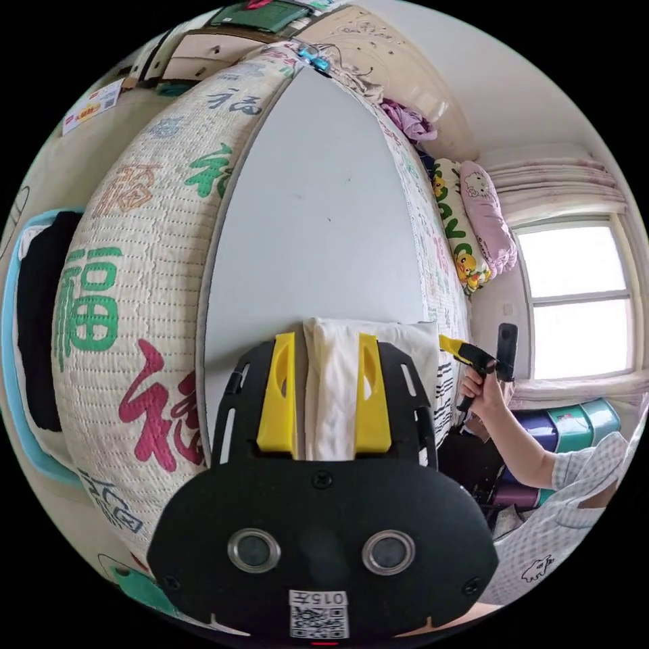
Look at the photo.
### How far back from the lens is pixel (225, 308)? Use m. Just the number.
0.127

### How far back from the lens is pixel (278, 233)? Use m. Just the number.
0.162

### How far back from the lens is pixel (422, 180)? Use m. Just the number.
0.693

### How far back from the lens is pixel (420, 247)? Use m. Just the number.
0.444

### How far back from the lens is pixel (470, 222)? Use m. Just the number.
0.786

